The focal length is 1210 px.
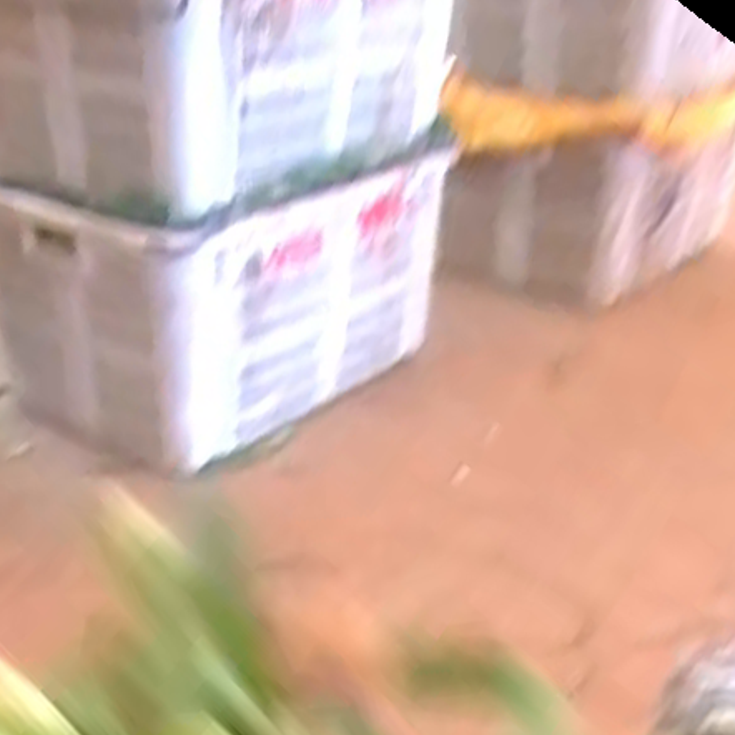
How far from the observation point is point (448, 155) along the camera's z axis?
70.97 inches

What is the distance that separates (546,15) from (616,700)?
1.186 m

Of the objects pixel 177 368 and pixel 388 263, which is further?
pixel 388 263

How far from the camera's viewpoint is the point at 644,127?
200.7cm

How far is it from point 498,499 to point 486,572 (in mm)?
169

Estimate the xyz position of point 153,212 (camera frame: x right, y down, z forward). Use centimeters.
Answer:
(-25.5, -18.5, 144.9)

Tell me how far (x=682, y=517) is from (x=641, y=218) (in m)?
0.739

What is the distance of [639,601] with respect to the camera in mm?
1385

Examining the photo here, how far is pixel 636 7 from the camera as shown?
1.931m

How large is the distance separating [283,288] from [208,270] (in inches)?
5.96

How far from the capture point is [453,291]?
2.145 m

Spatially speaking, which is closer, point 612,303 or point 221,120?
point 221,120

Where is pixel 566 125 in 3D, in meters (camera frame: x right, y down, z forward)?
(0.328, -0.399, 2.057)

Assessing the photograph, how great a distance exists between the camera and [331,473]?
159.3cm

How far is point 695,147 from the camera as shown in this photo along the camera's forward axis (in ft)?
7.199

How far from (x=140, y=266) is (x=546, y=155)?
0.874 m

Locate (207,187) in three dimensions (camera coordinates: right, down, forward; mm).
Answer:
(-191, -214, 1447)

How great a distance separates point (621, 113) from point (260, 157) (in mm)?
742

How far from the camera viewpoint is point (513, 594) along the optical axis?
4.540ft

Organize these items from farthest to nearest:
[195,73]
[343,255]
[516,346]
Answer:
[516,346], [343,255], [195,73]

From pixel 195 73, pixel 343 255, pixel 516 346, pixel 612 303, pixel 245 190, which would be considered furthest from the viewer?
pixel 612 303

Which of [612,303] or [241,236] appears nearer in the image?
[241,236]

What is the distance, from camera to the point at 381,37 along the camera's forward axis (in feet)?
5.457
